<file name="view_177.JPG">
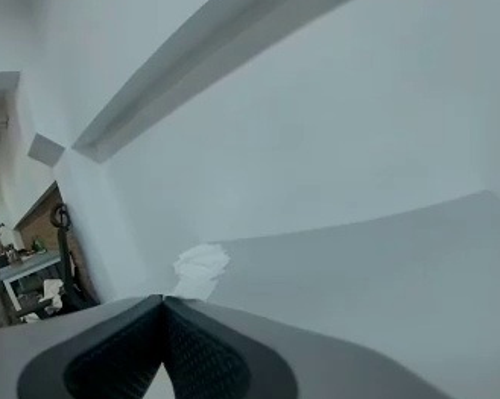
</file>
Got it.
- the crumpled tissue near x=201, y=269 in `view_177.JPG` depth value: 65.9 centimetres
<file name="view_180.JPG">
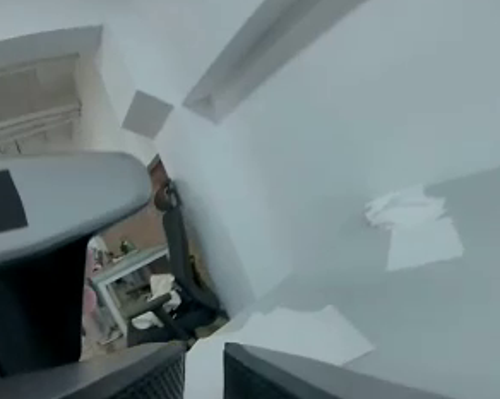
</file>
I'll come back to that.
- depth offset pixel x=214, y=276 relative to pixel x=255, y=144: 31.4 centimetres
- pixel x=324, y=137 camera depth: 96.2 centimetres
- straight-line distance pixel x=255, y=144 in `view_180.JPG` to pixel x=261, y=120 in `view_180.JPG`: 12.0 centimetres
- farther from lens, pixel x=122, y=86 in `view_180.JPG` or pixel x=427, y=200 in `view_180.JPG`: pixel x=122, y=86 in `view_180.JPG`
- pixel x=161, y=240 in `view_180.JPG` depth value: 259.6 centimetres
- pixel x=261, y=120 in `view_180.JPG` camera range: 114.2 centimetres
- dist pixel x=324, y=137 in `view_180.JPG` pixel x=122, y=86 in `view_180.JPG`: 106.1 centimetres
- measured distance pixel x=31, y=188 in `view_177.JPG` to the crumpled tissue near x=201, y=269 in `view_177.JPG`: 263.4 centimetres
